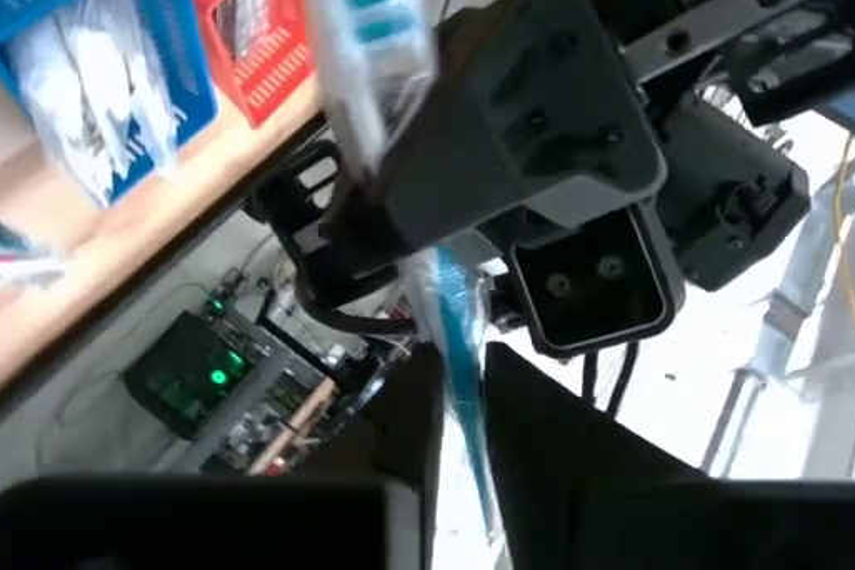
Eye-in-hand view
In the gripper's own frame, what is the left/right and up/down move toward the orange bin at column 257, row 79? 5.7 in to the left, 1.9 in up
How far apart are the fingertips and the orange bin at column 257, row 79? Approximately 17.0 in
